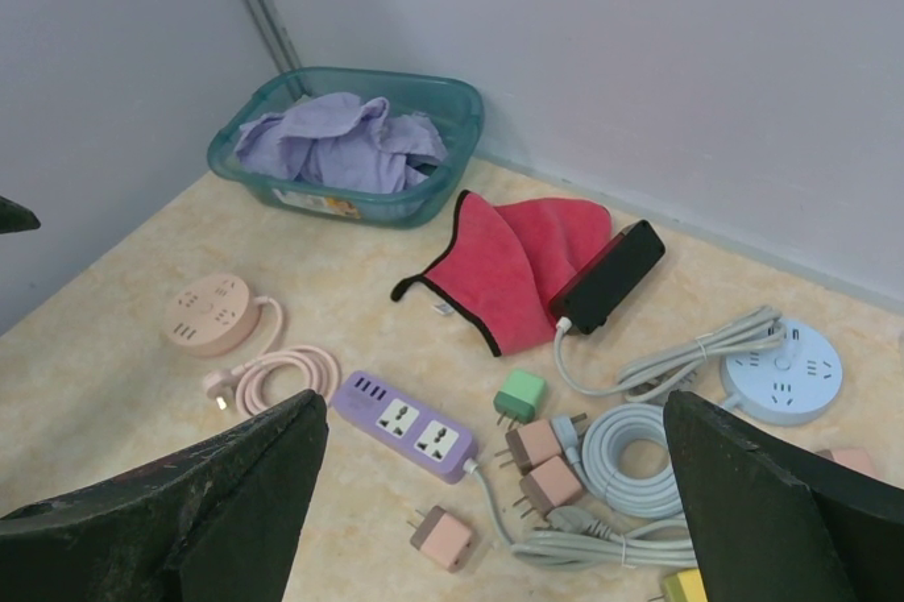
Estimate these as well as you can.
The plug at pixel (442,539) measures 5.0 centimeters across.
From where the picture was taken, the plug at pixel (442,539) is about 50.6 centimeters away.
